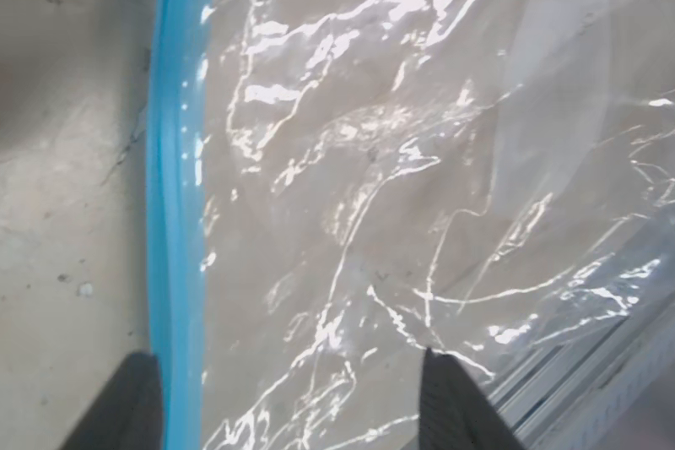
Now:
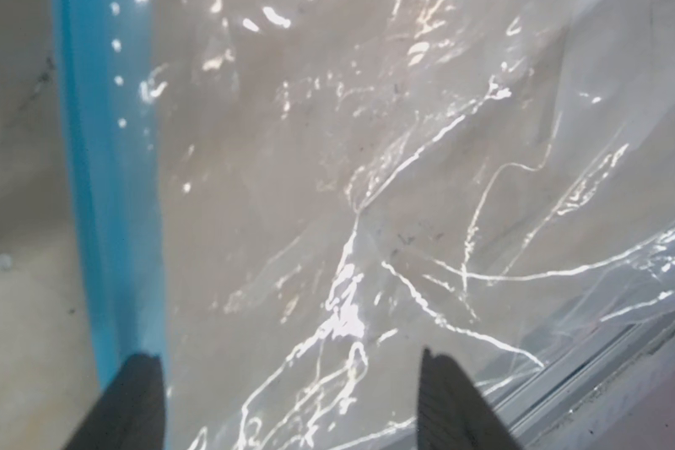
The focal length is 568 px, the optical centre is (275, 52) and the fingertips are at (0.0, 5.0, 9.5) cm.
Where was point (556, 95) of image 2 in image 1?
[493, 156]
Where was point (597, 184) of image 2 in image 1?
[529, 227]
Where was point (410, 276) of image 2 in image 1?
[387, 302]
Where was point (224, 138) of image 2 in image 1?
[245, 187]
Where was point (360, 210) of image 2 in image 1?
[346, 248]
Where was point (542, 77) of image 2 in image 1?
[482, 141]
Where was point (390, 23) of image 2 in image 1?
[362, 100]
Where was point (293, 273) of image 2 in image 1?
[295, 298]
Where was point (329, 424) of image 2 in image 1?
[321, 430]
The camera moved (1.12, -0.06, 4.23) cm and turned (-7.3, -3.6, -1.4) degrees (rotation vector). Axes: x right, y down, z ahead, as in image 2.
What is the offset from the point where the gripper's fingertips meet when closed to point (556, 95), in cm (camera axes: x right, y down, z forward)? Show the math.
In image 1: (493, 156)
Lens distortion: small
Corrected for the turn = (493, 156) rotated by (7.3, 3.6, 1.4) degrees = (529, 90)
Disparity in x = 529 − 556 = -27 px
Pixels from centre = 529 − 275 = 254 px
Depth = (focal length × move right − pixels from centre × move ahead) ÷ disparity = (568 × 1.12 − 254 × 4.23) ÷ (-27) = (636.16 − 1074.42) ÷ (-27) = -438.26 ÷ (-27) = 16.2 cm
Right of the camera = (x − centre x) × depth ÷ focal length = (556 − 275) × 16.2 ÷ 568 = 8.0 cm
Down from the camera = (y − centre y) × depth ÷ focal length = (95 − 52) × 16.2 ÷ 568 = 1.2 cm
Offset = (right, down, depth) − fingertips = (8.0, 1.2, 16.2) − (0.0, 5.0, 9.5) = (8.0, -3.8, 6.7) cm
Is that point where the fingertips would close? no
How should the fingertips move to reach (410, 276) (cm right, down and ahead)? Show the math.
In image 1: (387, 302)
Lens distortion: small, but non-square pixels can throw off triangulation
Estimated depth ≈ 16.2 cm
Right of the camera ≈ 3.8 cm
Down from the camera ≈ 5.9 cm
Offset = (right, down, depth) − fingertips = (3.8, 5.9, 16.2) − (0.0, 5.0, 9.5) = (3.8, 0.9, 6.7) cm
Is that point where the fingertips would close? no
